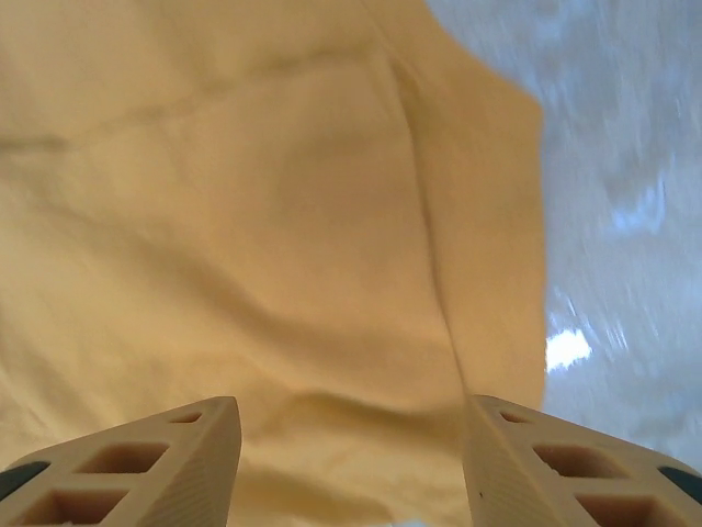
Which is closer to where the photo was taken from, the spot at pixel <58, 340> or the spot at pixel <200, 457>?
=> spot at pixel <200, 457>
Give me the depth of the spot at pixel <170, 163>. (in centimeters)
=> 15.9
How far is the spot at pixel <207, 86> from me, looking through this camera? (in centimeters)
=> 15.3
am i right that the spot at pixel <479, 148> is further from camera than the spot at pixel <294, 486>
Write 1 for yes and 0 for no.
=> 0
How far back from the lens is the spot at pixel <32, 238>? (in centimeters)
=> 17.1
